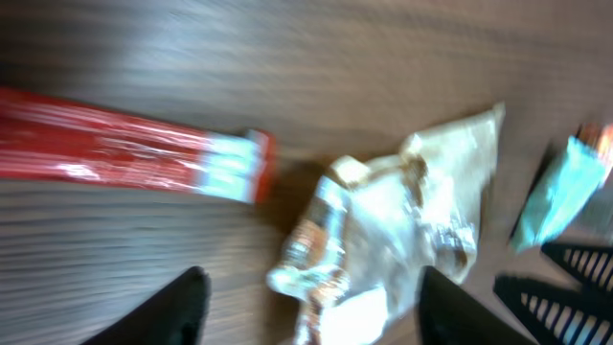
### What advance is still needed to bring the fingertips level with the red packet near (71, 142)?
about 25 mm

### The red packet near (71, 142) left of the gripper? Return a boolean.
true

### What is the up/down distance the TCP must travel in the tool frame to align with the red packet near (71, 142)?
37 mm up

